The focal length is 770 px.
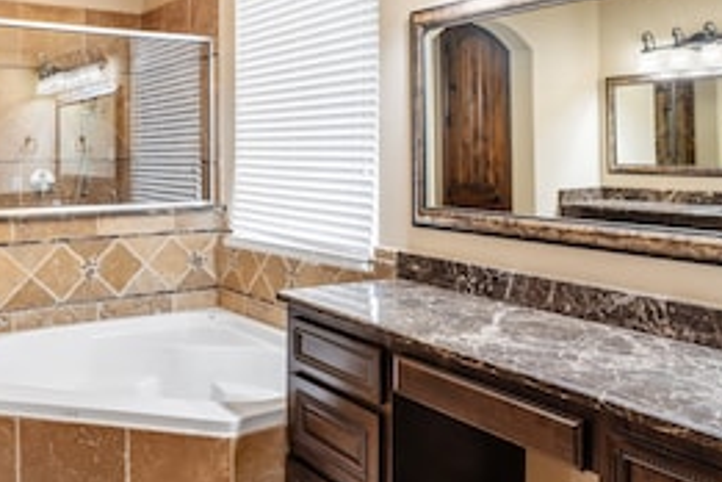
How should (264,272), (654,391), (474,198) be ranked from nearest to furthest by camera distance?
(654,391), (474,198), (264,272)

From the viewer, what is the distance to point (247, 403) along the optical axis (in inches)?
101

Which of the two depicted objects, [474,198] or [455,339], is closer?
[455,339]

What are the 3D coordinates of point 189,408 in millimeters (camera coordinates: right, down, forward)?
(-569, 533, 2531)

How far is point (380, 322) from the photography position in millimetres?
2136

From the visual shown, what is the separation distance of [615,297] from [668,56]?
631 mm

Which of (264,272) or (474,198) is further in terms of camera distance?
(264,272)

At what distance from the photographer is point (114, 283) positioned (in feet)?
12.2

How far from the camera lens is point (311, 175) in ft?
10.8

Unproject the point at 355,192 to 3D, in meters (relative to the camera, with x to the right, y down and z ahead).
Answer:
(-0.04, -0.20, 3.02)

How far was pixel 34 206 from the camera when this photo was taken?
361 cm

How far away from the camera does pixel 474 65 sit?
247 centimetres

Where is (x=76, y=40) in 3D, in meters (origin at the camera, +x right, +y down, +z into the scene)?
(-1.49, -1.05, 3.79)

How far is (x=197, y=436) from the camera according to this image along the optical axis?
248cm

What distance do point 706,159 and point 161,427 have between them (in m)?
1.75

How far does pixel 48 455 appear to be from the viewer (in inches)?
101

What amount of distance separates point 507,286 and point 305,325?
0.62 meters

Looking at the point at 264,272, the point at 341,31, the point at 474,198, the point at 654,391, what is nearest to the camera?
the point at 654,391

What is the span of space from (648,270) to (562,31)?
0.69 meters

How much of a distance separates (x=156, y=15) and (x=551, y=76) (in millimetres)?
3053

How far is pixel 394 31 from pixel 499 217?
0.80 m

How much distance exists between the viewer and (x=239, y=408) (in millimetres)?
2538

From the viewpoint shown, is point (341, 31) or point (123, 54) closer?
point (341, 31)
